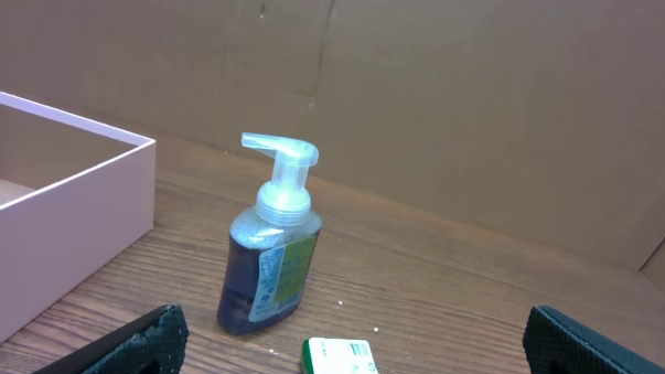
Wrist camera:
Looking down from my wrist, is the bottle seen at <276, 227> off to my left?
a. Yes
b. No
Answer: a. Yes
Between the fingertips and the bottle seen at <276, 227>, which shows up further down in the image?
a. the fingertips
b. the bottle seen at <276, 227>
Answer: a. the fingertips
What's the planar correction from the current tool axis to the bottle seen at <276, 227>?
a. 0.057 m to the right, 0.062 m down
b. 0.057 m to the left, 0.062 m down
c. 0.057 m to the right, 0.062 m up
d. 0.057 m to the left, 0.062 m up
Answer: b. 0.057 m to the left, 0.062 m down
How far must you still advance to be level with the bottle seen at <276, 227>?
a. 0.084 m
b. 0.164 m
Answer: b. 0.164 m
